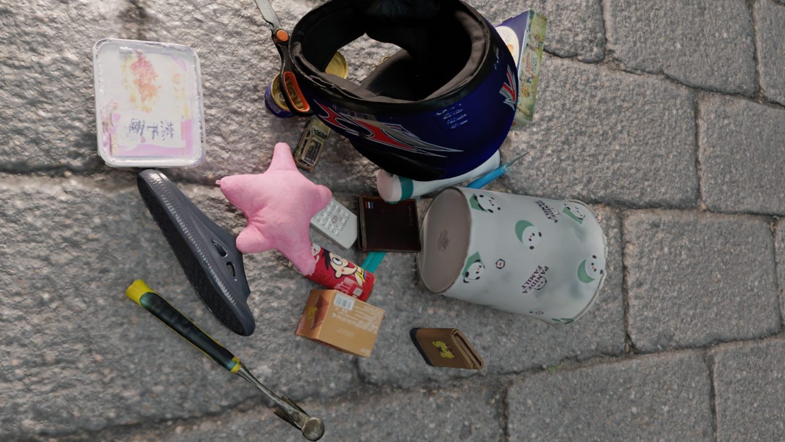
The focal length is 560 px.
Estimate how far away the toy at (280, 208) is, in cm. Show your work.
Opposite edges: (287, 143), (287, 258)
Actual size parallel to the image plane ≈ 16.8 cm
Size in pixels = 258 − 143 = 115 px
Distance from the camera = focal length × actual size / size in pixels = 560 × 16.8 / 115 = 81.8 cm
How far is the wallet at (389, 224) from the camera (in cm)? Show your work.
Opposite edges: (358, 225), (419, 225)
Actual size parallel to the image plane ≈ 10.4 cm
Size in pixels = 419 − 358 = 61 px
Distance from the camera = focal length × actual size / size in pixels = 560 × 10.4 / 61 = 95.5 cm
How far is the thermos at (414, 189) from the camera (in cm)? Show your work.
Opposite edges: (376, 185), (500, 165)
Actual size parallel to the image plane ≈ 21.5 cm
Size in pixels = √((500 − 376)² + (185 − 165)²) = 126 px
Distance from the camera = focal length × actual size / size in pixels = 560 × 21.5 / 126 = 95.6 cm
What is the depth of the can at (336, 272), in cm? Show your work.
Opposite edges: (311, 252), (374, 283)
Actual size parallel to the image plane ≈ 11.0 cm
Size in pixels = √((374 − 311)² + (283 − 252)²) = 70 px
Distance from the camera = focal length × actual size / size in pixels = 560 × 11.0 / 70 = 88.0 cm
